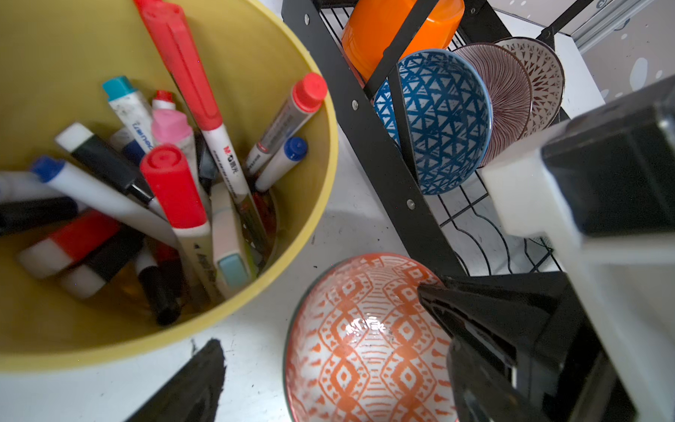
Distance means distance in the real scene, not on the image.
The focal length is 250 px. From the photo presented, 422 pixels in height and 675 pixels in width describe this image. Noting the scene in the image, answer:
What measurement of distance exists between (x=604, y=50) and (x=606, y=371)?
2.749 ft

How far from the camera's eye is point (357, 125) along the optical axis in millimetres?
229

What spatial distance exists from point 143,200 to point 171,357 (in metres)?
0.12

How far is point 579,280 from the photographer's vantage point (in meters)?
0.08

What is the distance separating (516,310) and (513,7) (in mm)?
697

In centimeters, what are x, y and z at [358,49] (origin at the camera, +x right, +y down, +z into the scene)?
(2.3, -16.3, 26.8)

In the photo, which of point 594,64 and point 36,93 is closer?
point 36,93

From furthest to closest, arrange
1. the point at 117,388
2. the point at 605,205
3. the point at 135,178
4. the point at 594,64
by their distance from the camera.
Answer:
1. the point at 594,64
2. the point at 117,388
3. the point at 135,178
4. the point at 605,205

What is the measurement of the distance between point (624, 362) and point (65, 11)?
212 mm

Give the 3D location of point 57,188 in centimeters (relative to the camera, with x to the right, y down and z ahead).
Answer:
(-10.2, -0.8, 9.1)

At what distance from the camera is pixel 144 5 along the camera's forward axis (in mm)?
85

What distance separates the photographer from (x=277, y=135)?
10.5 cm

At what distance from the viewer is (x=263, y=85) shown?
0.389 ft

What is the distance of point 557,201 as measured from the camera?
7.5 centimetres

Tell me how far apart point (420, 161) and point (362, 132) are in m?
0.08

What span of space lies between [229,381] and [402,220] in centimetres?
17.5

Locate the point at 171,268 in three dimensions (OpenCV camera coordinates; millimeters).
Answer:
(-84, 27, 127)

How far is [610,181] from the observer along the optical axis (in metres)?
0.07

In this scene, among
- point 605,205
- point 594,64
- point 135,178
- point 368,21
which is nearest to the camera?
point 605,205

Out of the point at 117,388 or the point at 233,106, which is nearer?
the point at 233,106

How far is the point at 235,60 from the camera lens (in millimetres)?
112

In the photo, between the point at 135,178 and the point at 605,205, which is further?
the point at 135,178

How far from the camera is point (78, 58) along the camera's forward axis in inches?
3.82
